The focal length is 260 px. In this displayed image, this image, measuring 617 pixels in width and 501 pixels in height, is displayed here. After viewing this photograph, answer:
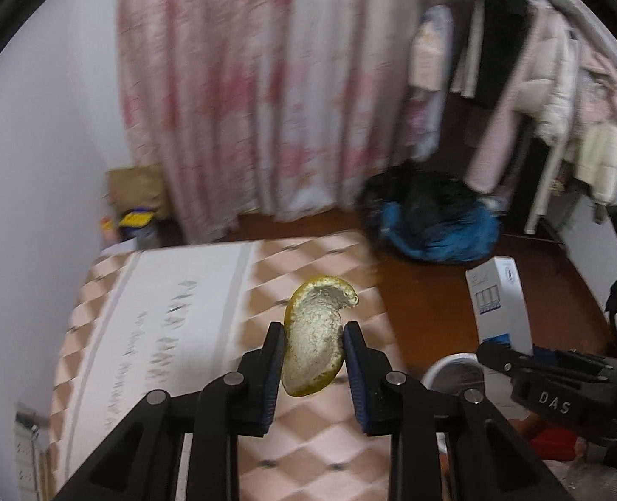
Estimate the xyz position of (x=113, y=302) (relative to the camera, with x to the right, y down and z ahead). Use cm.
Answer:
(-35.1, 8.9, 36.6)

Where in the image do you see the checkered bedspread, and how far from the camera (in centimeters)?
(310, 448), 24.8 centimeters

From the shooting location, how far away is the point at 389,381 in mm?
72

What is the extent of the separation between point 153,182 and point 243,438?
3.400 feet

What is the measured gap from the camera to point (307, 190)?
1.177 metres

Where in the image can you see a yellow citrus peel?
[316, 341]

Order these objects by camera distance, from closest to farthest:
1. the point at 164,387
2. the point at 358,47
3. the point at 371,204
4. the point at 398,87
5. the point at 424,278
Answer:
the point at 164,387
the point at 358,47
the point at 398,87
the point at 424,278
the point at 371,204

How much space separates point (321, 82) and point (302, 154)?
31.7 centimetres

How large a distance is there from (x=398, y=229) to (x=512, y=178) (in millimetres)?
807

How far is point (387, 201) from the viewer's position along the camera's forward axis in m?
1.076

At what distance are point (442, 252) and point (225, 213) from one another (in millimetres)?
929

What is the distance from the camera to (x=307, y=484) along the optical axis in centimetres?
21.3

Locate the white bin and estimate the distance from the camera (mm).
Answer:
(455,367), 523 mm

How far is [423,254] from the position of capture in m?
1.000

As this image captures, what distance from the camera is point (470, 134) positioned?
1060 millimetres

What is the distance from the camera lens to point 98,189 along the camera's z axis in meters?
0.828

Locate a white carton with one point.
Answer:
[500,302]

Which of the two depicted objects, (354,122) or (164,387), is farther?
(354,122)

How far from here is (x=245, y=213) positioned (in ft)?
4.113

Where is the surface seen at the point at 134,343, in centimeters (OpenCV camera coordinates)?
(-27.2, 14.0, 32.2)

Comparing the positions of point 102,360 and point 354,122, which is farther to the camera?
point 354,122
